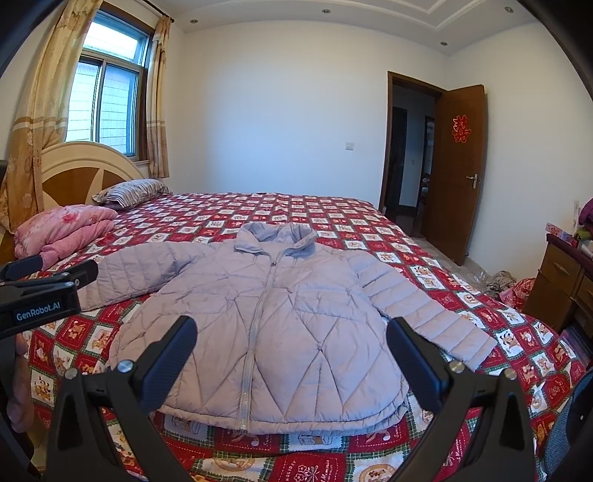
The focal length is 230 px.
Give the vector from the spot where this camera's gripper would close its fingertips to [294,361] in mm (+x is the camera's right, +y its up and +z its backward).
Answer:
(5, -117, -168)

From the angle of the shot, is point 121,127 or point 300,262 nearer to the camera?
point 300,262

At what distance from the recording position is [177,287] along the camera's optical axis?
1.501 feet

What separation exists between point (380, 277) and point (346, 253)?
12.5cm

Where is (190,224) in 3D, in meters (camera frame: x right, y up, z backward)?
(-0.451, 0.127, -0.959)

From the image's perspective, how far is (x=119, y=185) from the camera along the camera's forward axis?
4.007 feet

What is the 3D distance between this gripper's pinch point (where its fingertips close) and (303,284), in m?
0.31

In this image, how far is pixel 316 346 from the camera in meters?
0.32

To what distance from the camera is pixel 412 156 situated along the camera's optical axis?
3.65m

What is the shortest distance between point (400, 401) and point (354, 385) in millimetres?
75

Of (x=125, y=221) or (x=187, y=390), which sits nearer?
(x=187, y=390)

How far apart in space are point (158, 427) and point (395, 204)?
4.57 meters

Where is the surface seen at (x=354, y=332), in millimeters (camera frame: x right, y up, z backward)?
(103, -126, -334)

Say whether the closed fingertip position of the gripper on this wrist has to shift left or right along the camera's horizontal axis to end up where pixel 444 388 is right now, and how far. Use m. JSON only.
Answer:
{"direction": "right", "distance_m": 0.056}

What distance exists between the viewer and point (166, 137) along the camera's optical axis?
80.08 inches

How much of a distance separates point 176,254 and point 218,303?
0.23 m

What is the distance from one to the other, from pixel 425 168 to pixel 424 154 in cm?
28.2

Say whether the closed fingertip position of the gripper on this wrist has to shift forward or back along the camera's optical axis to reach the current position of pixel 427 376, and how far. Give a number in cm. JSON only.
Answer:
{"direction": "back", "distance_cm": 6.2}

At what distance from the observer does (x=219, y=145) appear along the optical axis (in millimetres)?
2215

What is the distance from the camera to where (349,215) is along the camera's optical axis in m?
1.14

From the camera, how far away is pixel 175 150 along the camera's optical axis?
2.17m

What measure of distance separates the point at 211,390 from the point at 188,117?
266.8 centimetres

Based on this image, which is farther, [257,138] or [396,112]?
[396,112]

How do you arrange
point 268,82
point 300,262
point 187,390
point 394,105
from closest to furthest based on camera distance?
point 187,390, point 300,262, point 268,82, point 394,105

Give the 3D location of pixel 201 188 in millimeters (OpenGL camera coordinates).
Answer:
(-1020, 739, -2404)

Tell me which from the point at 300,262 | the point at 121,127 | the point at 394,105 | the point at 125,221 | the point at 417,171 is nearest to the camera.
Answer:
the point at 300,262

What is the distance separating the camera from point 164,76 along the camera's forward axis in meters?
1.49
